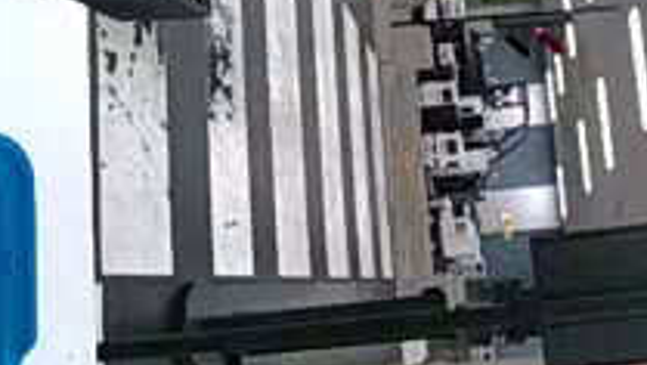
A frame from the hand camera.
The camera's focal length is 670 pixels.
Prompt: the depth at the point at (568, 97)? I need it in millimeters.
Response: About 6704 mm from the camera.

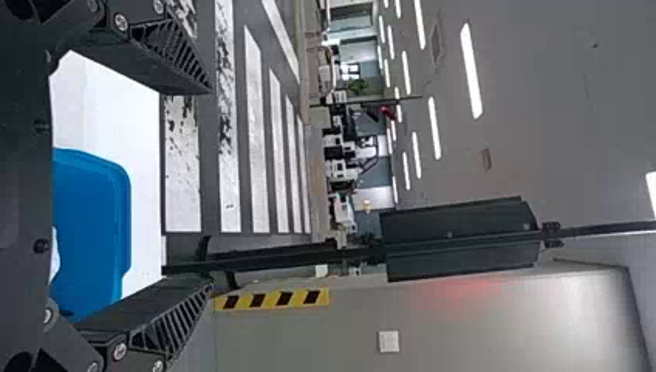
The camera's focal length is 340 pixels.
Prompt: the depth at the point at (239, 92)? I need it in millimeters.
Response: About 3523 mm from the camera.

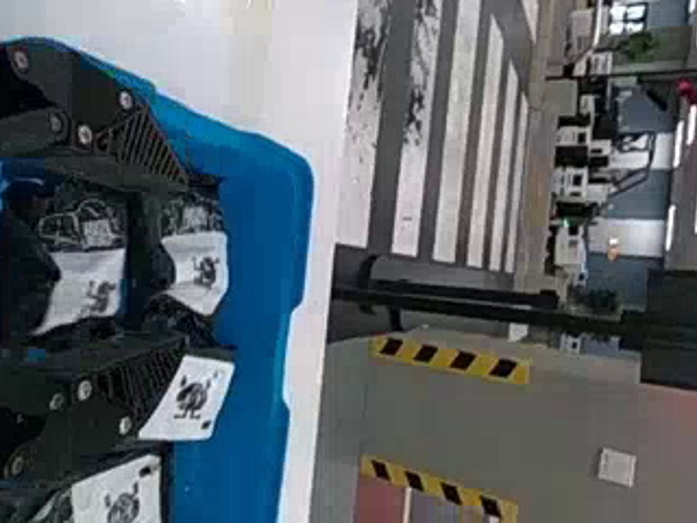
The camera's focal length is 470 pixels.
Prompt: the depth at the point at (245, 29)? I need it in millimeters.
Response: About 413 mm from the camera.

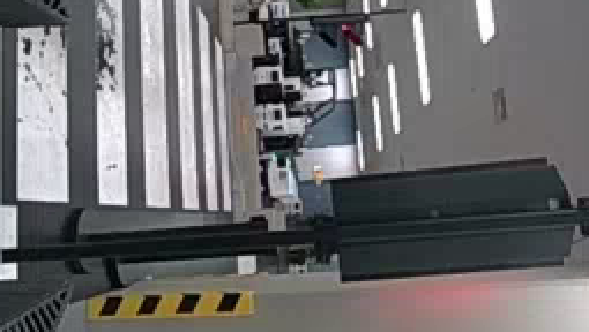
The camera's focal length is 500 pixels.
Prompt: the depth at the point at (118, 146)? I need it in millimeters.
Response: About 3040 mm from the camera.

